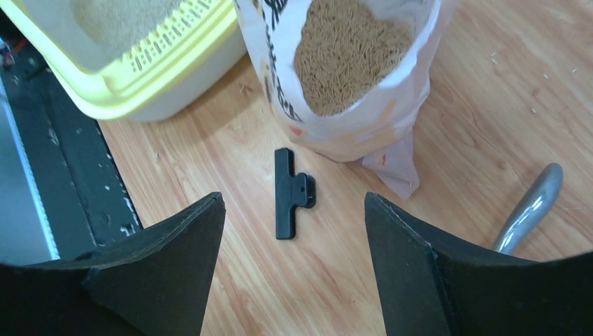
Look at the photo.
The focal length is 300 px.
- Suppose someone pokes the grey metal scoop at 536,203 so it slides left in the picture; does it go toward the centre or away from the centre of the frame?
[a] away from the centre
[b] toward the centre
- [b] toward the centre
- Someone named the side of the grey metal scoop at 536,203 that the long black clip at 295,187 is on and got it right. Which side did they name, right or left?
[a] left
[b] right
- [a] left
